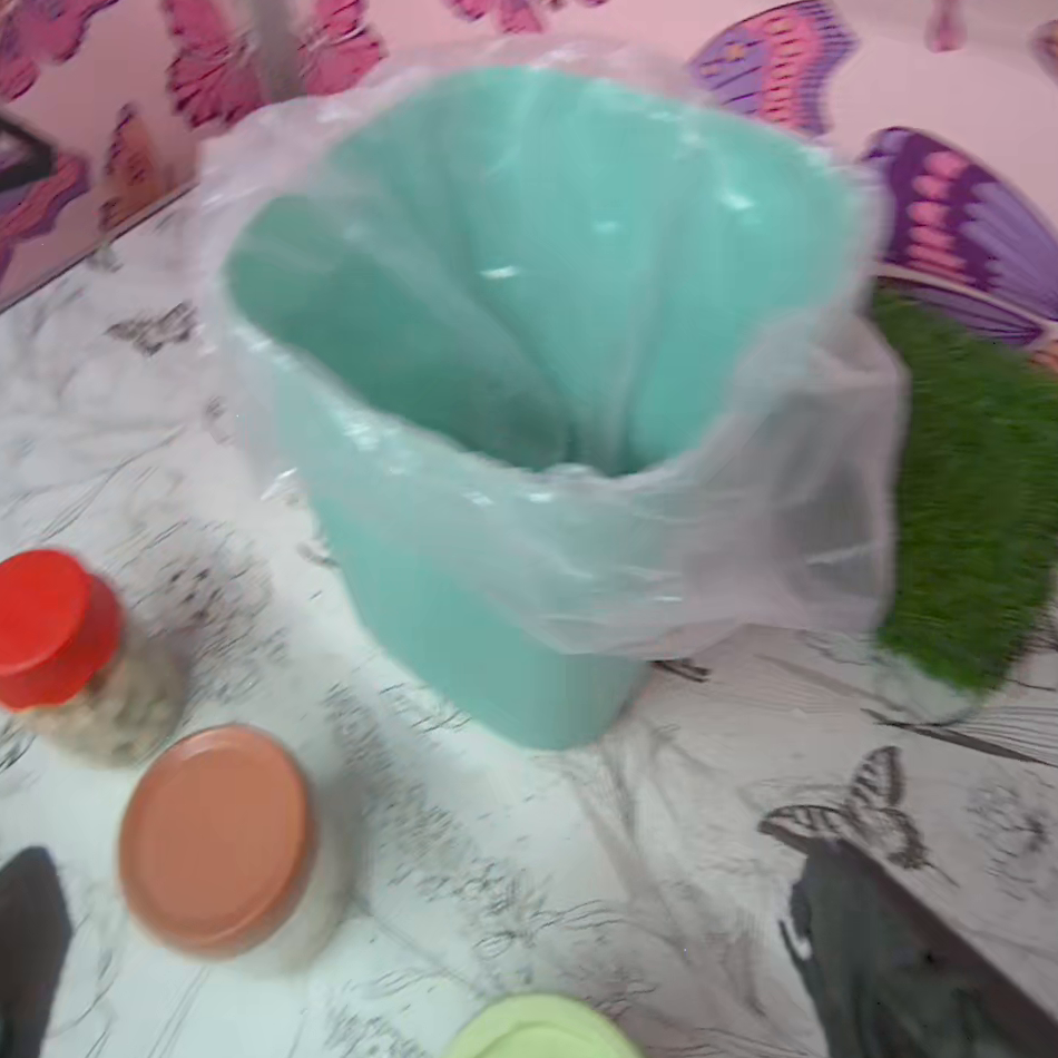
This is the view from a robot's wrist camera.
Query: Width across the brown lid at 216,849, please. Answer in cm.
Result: 8.3 centimeters
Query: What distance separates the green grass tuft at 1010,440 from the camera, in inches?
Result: 18.9 inches
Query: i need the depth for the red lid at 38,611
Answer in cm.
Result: 36.1 centimeters
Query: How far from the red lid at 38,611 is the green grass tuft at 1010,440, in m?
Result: 0.578 meters
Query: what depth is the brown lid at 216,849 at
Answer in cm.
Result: 31.2 centimeters
